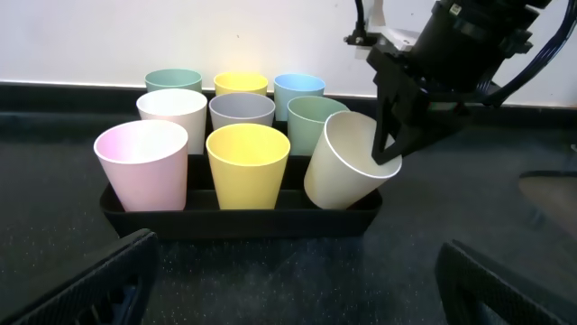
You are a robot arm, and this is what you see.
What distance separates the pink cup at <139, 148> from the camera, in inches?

11.1 inches

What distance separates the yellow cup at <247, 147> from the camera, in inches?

11.9 inches

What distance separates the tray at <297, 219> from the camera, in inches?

10.7 inches

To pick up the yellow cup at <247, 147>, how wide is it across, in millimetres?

65 millimetres

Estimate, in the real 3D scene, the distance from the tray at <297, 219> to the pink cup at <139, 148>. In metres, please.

0.168 metres

